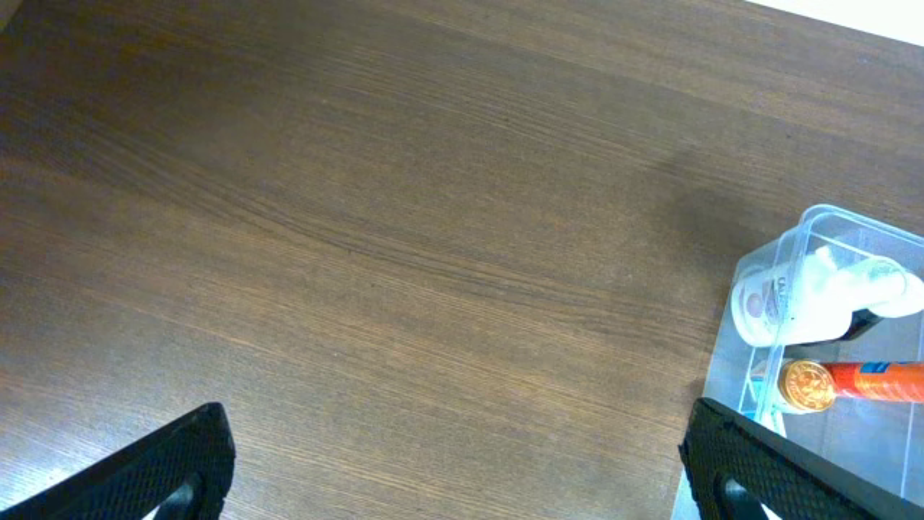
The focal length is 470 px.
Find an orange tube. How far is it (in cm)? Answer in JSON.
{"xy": [881, 382], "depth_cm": 33.3}
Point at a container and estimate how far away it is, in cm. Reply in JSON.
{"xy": [835, 275], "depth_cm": 32.8}
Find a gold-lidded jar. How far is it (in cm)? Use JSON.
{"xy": [806, 382], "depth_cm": 36.5}
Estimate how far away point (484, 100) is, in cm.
48.8
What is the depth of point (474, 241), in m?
0.444
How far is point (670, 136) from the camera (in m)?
0.484
